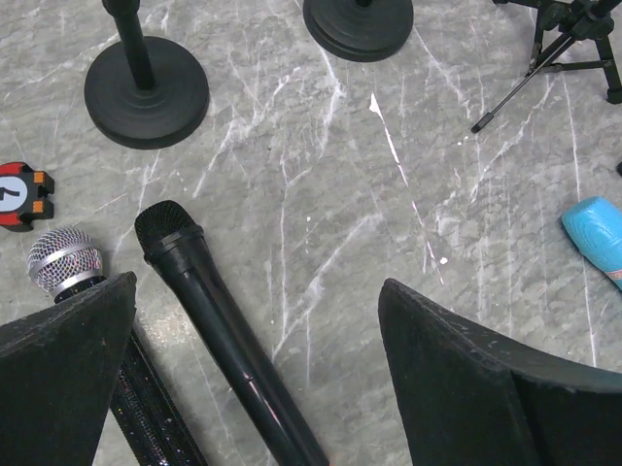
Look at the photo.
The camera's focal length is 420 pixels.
distance from the black mic at pixel x=226, y=335 to the small owl tag at pixel x=0, y=197 is roughly 21 cm
From the spot at pixel x=132, y=374 to the spot at pixel x=238, y=352 it is 8 cm.
The distance separating the spot at pixel x=313, y=351 and the spot at pixel x=569, y=402 is roughly 30 cm.
